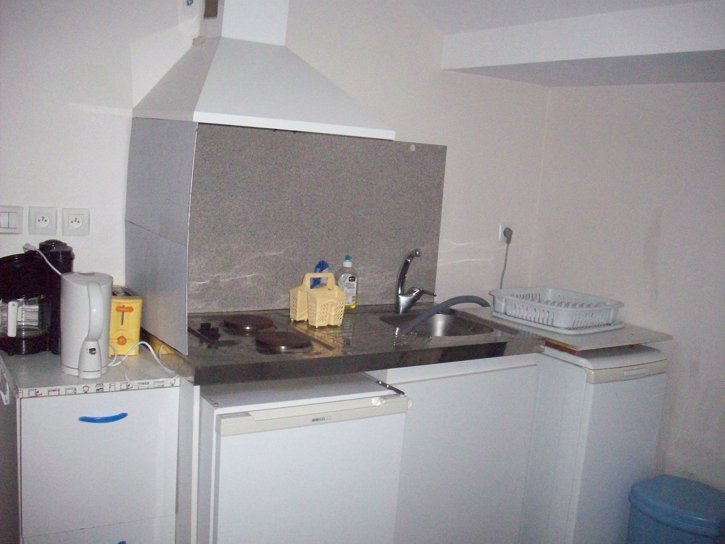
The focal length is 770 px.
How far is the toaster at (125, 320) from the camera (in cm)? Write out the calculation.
Edge pixels: (126, 287), (123, 355)
Actual span: about 20.0 cm
Span in pixels = sqrt((126 - 123)^2 + (355 - 287)^2) = 68 px
Distance from the camera = focal length * actual span / span in pixels = 770 * 20.0 / 68 = 226.5 cm
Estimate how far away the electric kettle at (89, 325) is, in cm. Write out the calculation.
Edge pixels: (86, 272), (86, 378)
Actual span: about 27.9 cm
Span in pixels = 378 - 272 = 106 px
Distance from the camera = focal length * actual span / span in pixels = 770 * 27.9 / 106 = 202.7 cm
